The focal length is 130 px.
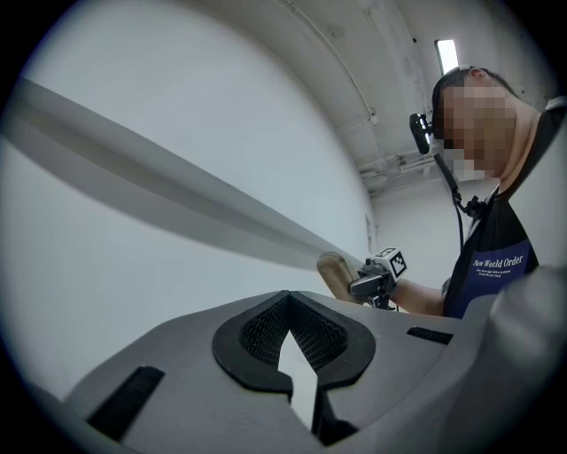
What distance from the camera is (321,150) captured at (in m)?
0.97

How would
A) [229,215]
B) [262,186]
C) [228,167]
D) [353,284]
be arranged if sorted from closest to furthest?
[353,284], [228,167], [262,186], [229,215]

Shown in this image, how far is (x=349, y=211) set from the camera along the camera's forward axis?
1.23 m

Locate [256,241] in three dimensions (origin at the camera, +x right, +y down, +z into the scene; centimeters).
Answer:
(-13.8, 7.3, 62.2)

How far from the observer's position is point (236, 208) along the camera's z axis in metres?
0.53

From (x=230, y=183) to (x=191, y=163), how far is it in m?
0.12

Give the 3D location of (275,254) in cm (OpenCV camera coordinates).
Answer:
(-5.2, 14.9, 70.2)

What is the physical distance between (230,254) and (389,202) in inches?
127.24

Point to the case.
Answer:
[335, 270]

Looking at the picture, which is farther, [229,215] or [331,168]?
[331,168]

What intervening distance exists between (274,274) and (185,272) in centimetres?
41.2

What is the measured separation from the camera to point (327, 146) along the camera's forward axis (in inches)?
43.81

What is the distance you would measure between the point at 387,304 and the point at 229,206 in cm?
62.4

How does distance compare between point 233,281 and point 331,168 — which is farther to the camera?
point 331,168

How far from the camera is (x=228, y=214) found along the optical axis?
0.53 meters

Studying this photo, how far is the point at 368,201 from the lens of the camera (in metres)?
2.34

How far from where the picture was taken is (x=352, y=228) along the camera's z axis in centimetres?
121.7

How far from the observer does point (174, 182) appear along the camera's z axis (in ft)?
1.25
